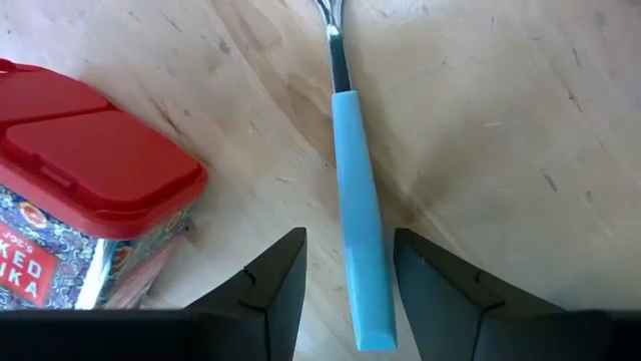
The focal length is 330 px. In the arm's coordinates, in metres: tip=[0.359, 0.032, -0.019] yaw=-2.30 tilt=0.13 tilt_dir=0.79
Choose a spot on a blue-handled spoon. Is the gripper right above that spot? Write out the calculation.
Blue-handled spoon: at (358, 242)
Where the gripper would land: (353, 240)
Gap right in the picture ≈ 0.002 m
Gap up in the picture ≈ 0.007 m
Picture right, in the arm's axes = (cos(yaw), sin(yaw)) = (cos(-2.30), sin(-2.30)) = (-0.666, -0.746)
Picture up, in the arm's axes = (-sin(yaw), cos(yaw)) = (0.746, -0.666)
Move = gap right × picture right + gap up × picture up = 0.002 × (-0.666, -0.746) + 0.007 × (0.746, -0.666) = (0.004, -0.006) m
Target = tip + move = (0.359, 0.032) + (0.004, -0.006) = (0.363, 0.026) m
Length of the move = √(0.004² + (-0.006)²) = 0.007 m
Lined up (within 0.02 m)? 0.007 < 0.02, so yes
